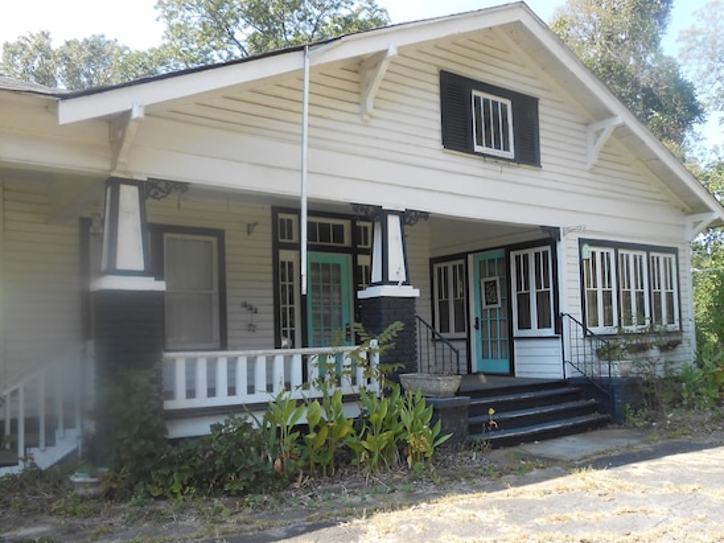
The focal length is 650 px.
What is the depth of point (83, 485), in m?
5.816
